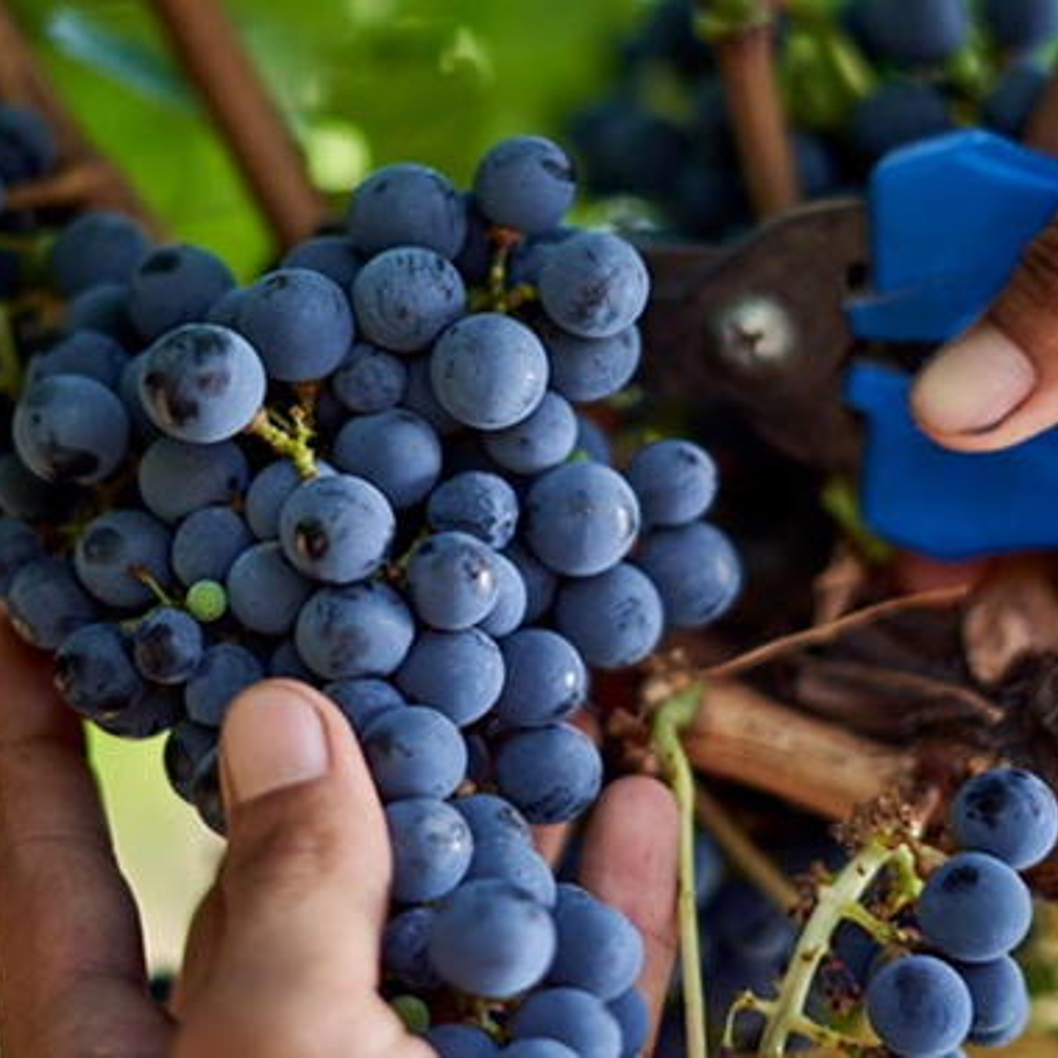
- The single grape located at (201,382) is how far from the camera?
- Approx. 327 mm.
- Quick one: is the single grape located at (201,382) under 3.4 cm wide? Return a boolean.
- True
